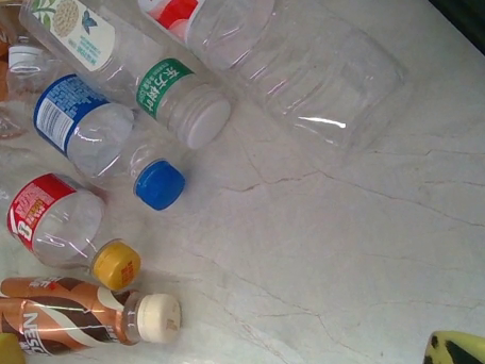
- To keep the yellow cap at (116, 267) in the shot while discarding one half, right or left, which half goes?
= right
- Nudging the yellow cap at (116, 267) sideways with fingers on its left side in the camera's view: away from the gripper or toward the gripper?
= toward the gripper
